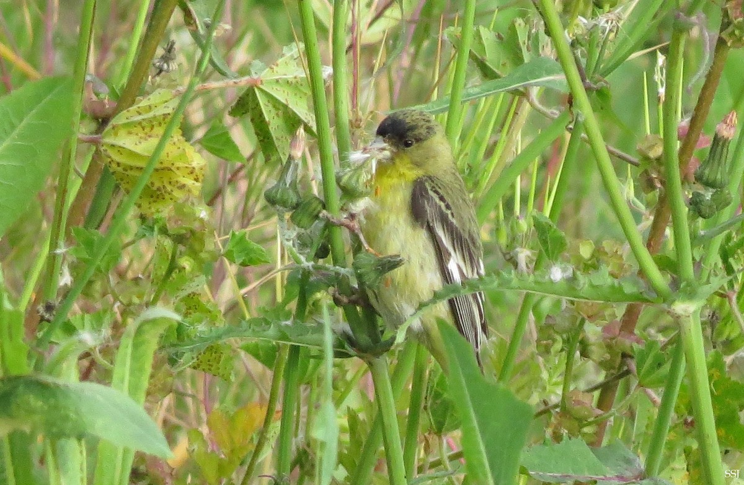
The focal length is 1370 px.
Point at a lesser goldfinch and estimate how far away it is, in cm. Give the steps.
Position in the image: (423, 230)
Edge pixels: (402, 111), (445, 363)
Apparent span = √((445 - 402)² + (363 - 111)²) = 256 px
Physical span ≈ 8.3 cm
Depth = focal length × physical span / apparent span = 1370 × 8.3 / 256 = 44.4 cm
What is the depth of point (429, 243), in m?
0.443
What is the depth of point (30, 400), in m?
0.262
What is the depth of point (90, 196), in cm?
35.6
